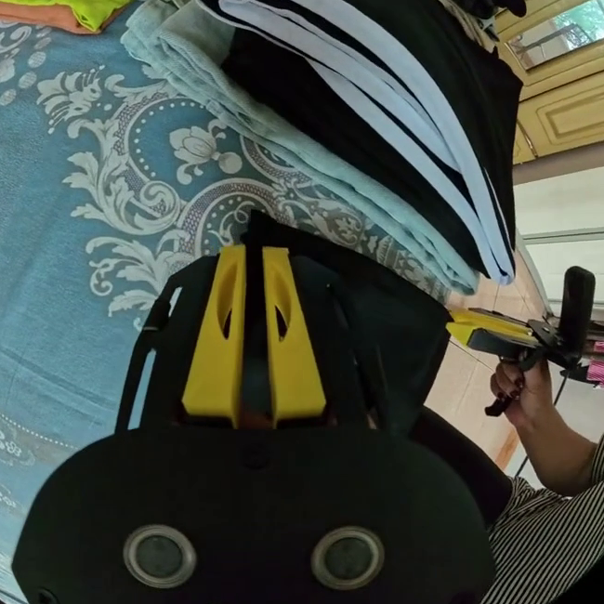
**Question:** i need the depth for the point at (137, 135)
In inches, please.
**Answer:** 6.5 inches

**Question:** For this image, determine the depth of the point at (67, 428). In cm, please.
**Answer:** 17.4 centimeters

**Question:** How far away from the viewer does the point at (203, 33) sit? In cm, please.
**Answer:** 11.5 centimeters

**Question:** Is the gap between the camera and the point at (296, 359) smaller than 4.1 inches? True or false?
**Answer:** True

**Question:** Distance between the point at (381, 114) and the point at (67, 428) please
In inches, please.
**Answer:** 15.3 inches

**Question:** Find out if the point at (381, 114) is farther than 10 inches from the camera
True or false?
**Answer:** False

